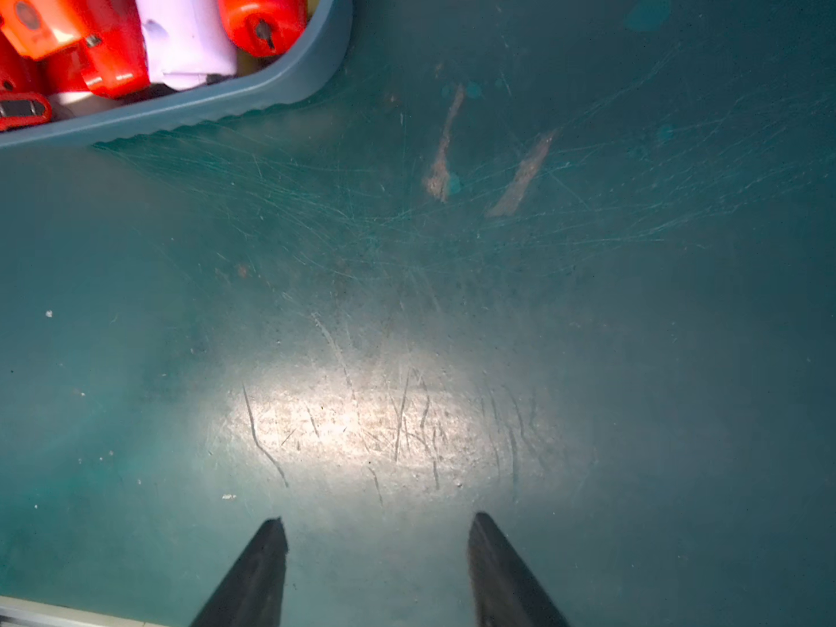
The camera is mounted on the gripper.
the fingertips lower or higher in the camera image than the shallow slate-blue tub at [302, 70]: lower
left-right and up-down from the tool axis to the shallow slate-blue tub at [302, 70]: 3.3 cm left and 10.9 cm up
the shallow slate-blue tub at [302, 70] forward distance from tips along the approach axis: 14.2 cm
